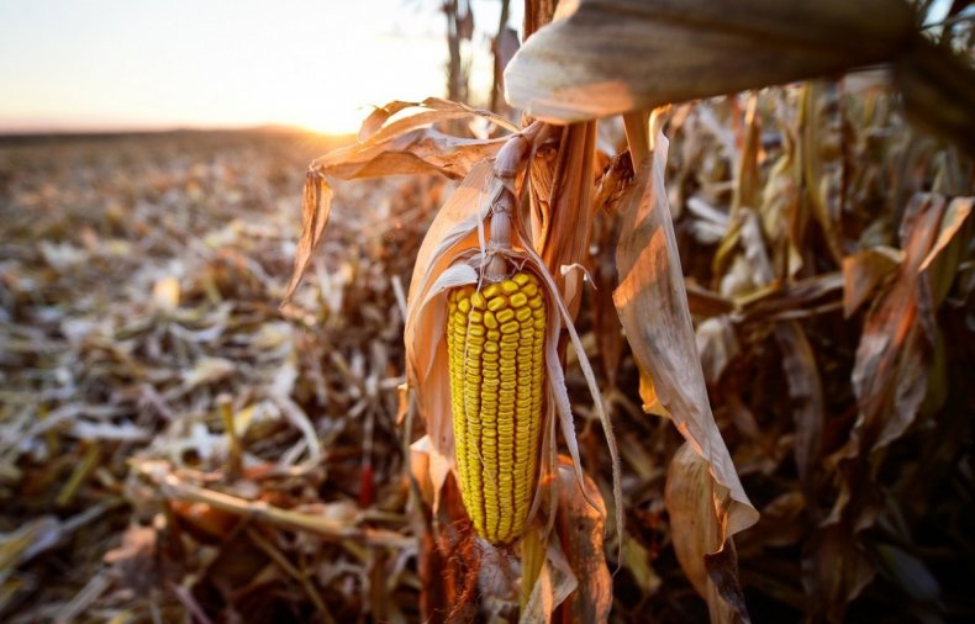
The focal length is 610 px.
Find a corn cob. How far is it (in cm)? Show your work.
Position in the image: (496, 398)
Opposite edges: (496, 283), (496, 541)
Apparent size = 541 - 283 = 258 px
True size ≈ 17.5 cm
Distance = focal length × true size / apparent size = 610 × 17.5 / 258 = 41.4 cm
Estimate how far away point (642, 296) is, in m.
0.429
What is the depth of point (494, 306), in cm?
38.6
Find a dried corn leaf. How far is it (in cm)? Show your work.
Position in the image: (673, 357)
Opposite edges: (658, 131), (699, 586)
Apparent size = √((699 - 658)² + (586 - 131)²) = 457 px
True size ≈ 31.8 cm
Distance = focal length × true size / apparent size = 610 × 31.8 / 457 = 42.4 cm
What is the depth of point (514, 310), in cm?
38.9
